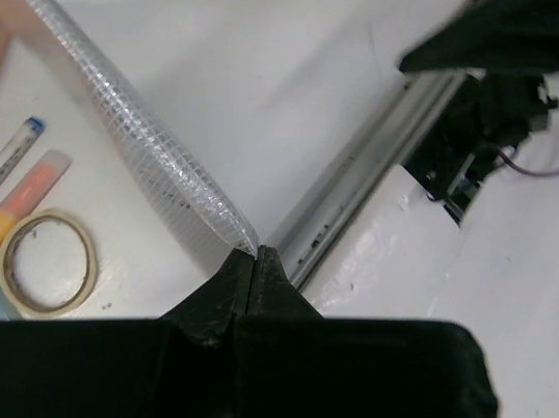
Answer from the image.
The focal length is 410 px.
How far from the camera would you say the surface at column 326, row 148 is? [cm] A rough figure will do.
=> 51 centimeters
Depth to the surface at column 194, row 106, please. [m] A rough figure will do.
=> 0.46 meters
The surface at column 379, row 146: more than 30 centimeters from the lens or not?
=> yes
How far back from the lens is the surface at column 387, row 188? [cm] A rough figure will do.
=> 53 centimeters
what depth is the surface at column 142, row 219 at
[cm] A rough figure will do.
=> 42 centimeters
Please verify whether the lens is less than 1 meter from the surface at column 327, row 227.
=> yes
